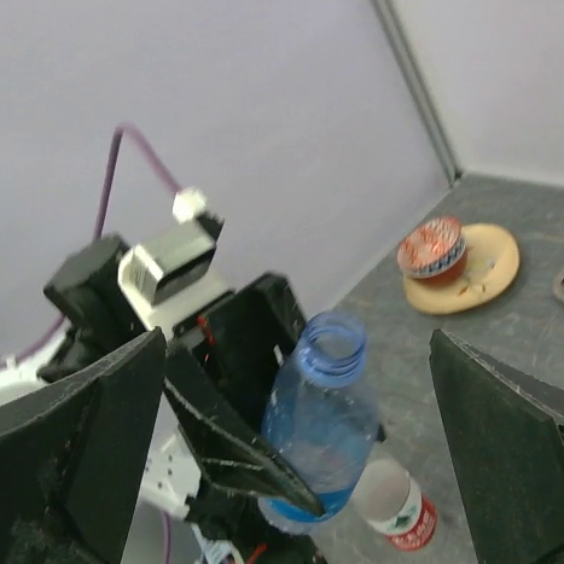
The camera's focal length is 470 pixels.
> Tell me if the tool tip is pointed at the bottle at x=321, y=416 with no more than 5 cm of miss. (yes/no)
No.
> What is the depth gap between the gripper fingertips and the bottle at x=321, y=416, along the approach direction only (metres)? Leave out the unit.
0.019
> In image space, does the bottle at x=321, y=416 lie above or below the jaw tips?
Below.
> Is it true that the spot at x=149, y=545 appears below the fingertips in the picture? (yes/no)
Yes.
